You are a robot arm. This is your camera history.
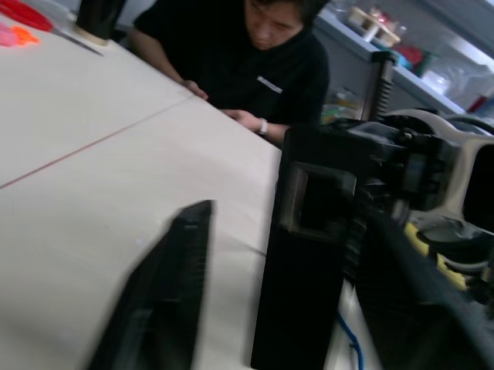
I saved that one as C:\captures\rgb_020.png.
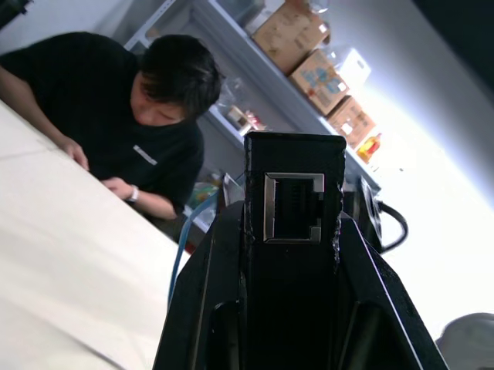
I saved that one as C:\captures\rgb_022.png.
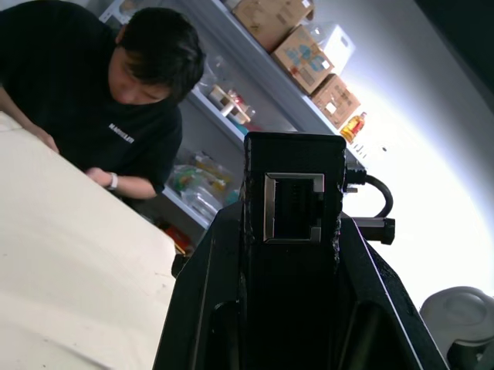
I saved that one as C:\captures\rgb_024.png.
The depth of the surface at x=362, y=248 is 75 mm.
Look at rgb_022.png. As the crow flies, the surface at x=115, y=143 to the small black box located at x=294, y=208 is 882 mm.
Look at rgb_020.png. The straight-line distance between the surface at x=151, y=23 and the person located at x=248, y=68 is 299 mm.
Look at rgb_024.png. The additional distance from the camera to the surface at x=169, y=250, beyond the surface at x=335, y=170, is 684 mm.
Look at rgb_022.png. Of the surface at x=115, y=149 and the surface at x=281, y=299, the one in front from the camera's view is the surface at x=281, y=299.
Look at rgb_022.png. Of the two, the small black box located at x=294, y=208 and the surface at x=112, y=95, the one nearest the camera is the small black box located at x=294, y=208.
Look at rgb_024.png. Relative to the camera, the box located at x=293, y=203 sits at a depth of 74 mm.
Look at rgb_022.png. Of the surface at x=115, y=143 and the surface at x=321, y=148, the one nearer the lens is the surface at x=321, y=148.
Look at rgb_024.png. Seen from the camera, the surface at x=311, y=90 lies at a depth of 1636 mm.
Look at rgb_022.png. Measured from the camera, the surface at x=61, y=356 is 241 mm away.
